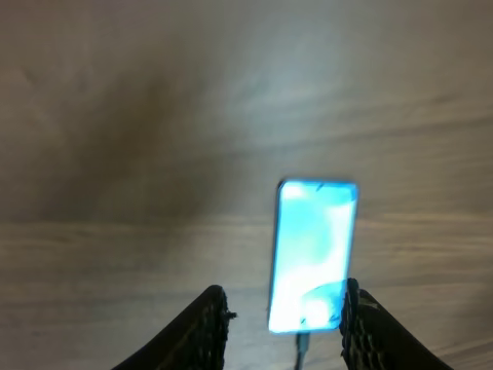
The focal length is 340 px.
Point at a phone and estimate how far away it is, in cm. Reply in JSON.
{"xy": [317, 201], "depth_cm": 31.6}
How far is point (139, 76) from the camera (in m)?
0.271
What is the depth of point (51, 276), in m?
0.290
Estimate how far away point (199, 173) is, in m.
0.296
